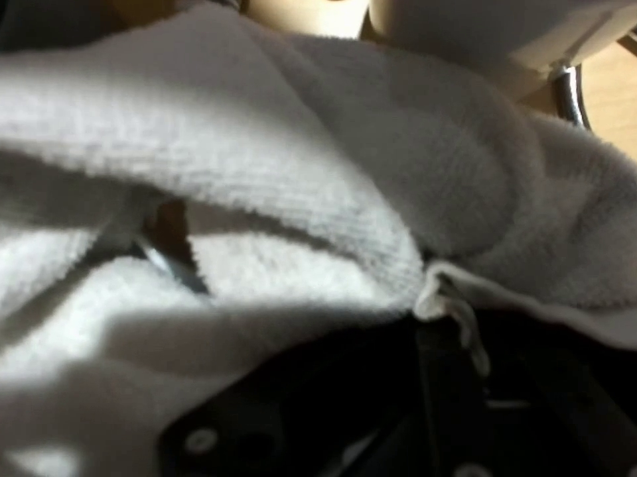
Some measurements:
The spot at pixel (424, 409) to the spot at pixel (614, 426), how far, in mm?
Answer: 30 millimeters.
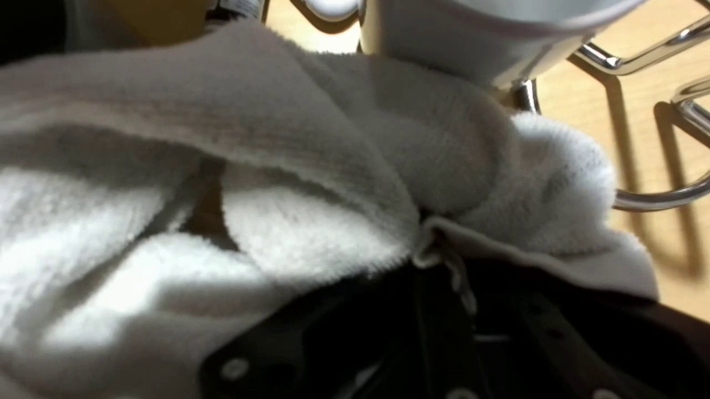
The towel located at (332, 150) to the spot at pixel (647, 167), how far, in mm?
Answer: 203 millimeters.
